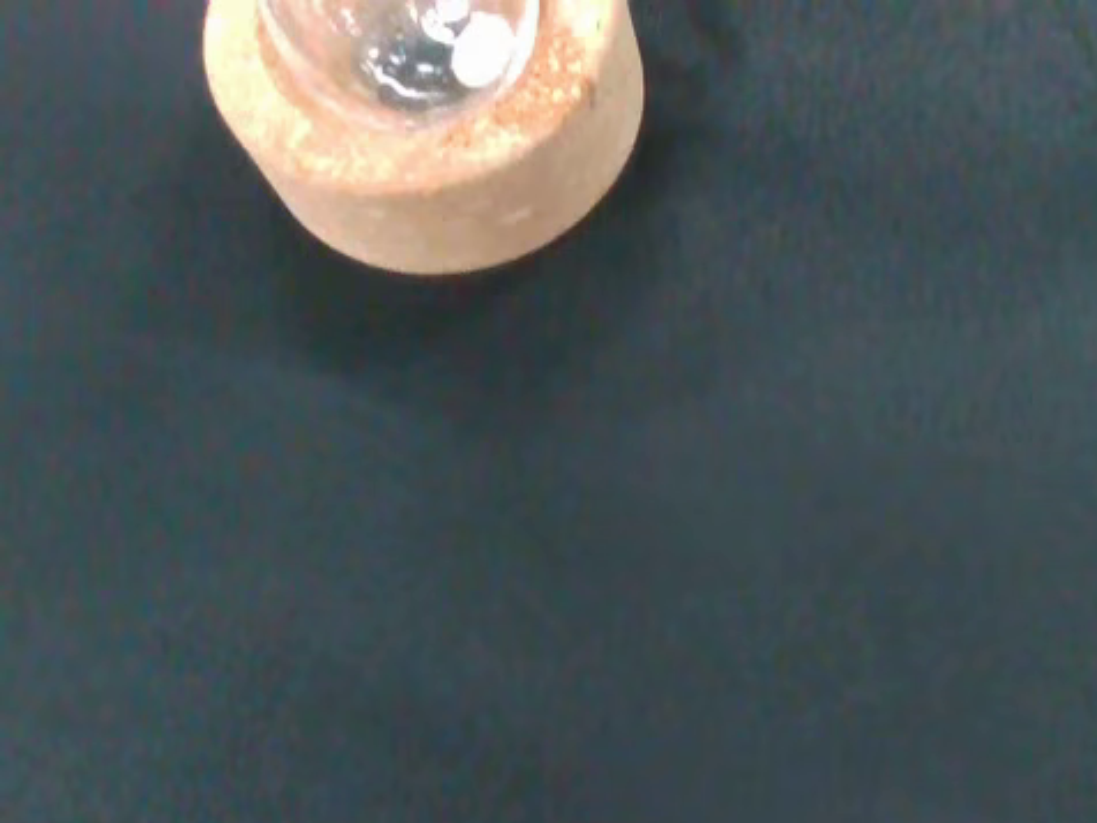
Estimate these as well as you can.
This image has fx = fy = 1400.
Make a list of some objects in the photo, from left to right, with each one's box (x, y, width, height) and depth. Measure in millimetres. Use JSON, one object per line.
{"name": "round cork stand", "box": [203, 0, 442, 274], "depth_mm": 256}
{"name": "clear glass flask", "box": [258, 0, 284, 129], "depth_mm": 251}

